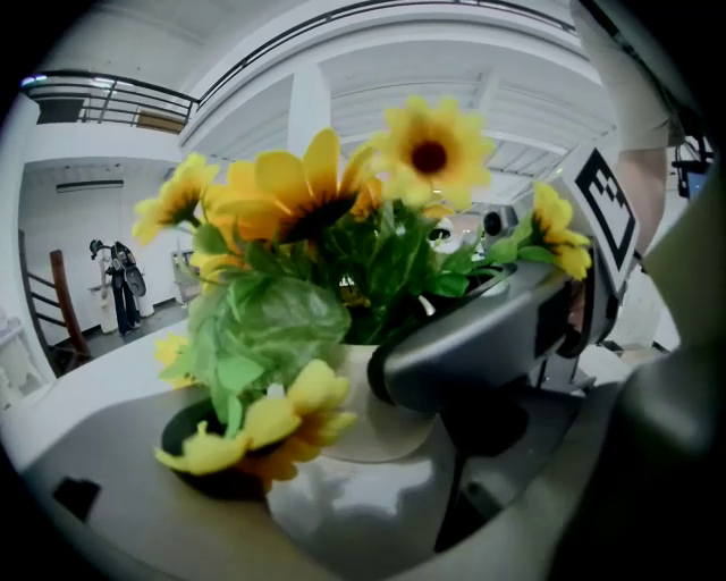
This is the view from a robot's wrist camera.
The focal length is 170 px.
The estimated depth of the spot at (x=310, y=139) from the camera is 0.887 meters.
